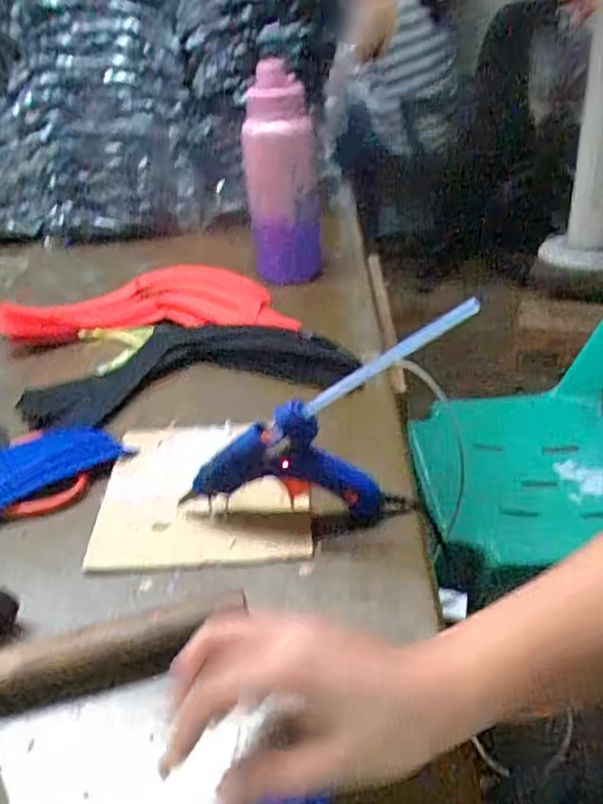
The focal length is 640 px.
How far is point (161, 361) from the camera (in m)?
0.65
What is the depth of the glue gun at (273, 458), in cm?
44.6
